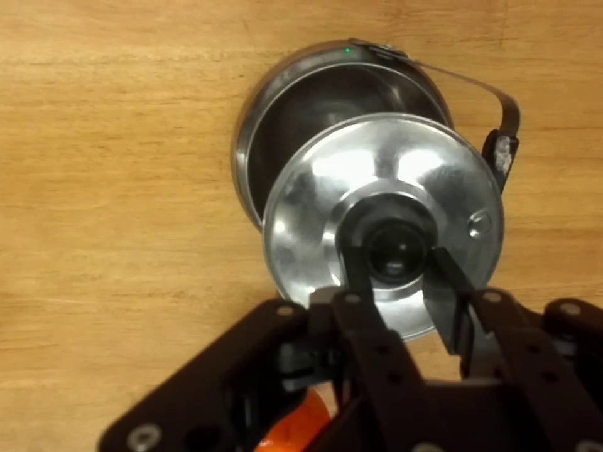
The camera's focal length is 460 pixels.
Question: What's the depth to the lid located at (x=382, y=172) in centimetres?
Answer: About 17.1 centimeters.

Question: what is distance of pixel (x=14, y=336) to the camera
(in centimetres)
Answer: That's 32.4 centimeters.

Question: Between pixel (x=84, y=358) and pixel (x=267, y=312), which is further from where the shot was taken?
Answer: I think pixel (x=84, y=358).

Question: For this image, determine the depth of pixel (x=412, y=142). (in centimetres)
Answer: It's about 16.9 centimeters away.

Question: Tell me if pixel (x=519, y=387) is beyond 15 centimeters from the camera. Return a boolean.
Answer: false

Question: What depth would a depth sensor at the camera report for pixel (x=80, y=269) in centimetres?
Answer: The depth is 30.7 centimeters.

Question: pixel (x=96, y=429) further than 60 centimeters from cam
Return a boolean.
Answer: false

